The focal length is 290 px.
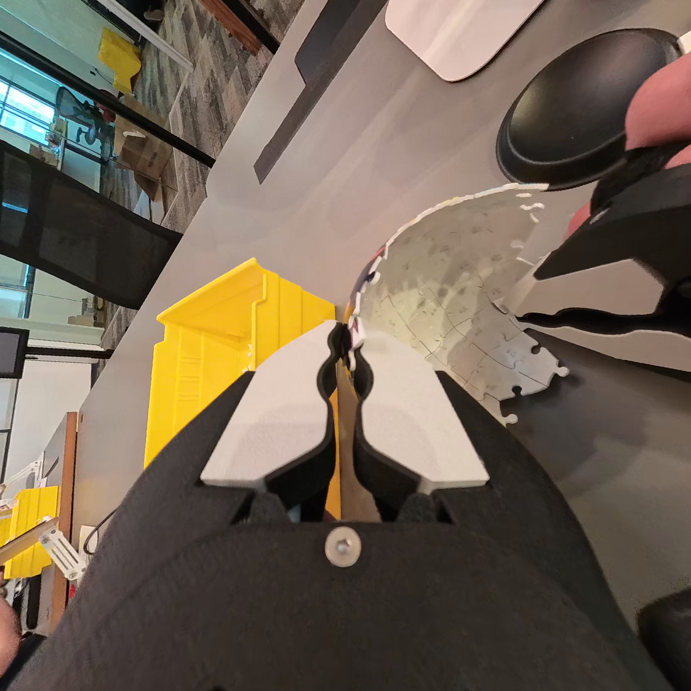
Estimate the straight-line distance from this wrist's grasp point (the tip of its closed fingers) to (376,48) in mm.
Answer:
342

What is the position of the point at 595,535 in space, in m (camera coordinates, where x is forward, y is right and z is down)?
(0.154, 0.132, 0.101)

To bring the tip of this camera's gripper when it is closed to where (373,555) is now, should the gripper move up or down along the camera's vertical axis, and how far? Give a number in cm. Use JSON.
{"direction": "down", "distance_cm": 4.5}

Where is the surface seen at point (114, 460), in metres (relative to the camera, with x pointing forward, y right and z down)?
(0.788, -0.627, 0.311)

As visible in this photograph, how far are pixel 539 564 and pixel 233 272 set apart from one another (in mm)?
244

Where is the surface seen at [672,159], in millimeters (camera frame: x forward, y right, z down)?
(83, 94, -53)

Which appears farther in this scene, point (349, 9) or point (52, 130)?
point (52, 130)

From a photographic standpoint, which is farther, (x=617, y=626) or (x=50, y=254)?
(x=50, y=254)

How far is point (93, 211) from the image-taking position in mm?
821

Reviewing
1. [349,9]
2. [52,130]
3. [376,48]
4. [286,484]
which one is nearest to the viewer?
[286,484]

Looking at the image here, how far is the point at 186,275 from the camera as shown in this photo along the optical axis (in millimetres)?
590

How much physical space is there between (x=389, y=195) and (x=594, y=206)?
0.196 metres

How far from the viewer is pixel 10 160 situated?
27.84 inches

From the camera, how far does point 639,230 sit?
3.04 inches

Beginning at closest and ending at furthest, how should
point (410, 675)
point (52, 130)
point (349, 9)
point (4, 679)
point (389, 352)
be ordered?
point (410, 675)
point (389, 352)
point (349, 9)
point (4, 679)
point (52, 130)

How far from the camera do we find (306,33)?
0.396 meters

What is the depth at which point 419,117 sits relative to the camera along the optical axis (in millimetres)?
259

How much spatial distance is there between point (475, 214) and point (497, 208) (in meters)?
0.010

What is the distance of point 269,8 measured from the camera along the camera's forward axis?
195.6 centimetres

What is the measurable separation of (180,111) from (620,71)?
420.8 centimetres

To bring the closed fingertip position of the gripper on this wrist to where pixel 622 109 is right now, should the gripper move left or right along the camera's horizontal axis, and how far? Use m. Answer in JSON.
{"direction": "right", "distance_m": 0.150}

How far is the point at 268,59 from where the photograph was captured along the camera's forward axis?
6.185 ft

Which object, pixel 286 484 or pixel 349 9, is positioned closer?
pixel 286 484

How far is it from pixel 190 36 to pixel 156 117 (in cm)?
91.0

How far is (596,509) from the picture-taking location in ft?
0.507

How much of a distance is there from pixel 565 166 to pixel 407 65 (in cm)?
20.0

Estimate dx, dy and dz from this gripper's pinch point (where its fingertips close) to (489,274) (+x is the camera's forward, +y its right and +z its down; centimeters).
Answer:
(3.3, 8.7, -3.3)
